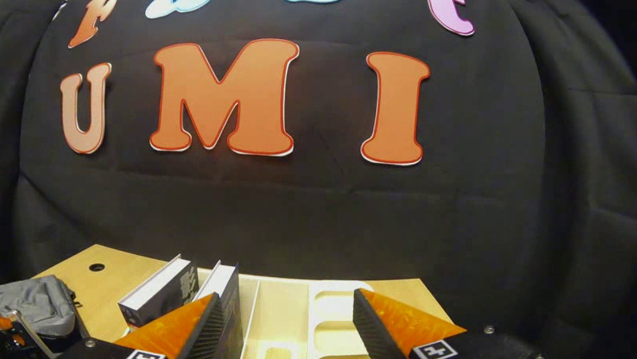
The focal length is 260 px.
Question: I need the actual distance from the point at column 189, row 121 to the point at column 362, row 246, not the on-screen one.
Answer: About 0.561 metres.

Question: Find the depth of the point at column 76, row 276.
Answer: Somewhere near 0.427 metres.

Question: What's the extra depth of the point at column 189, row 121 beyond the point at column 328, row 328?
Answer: That's about 0.233 metres.

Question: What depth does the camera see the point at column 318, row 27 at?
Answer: About 0.497 metres.

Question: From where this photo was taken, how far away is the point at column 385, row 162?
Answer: 0.579 metres or so.

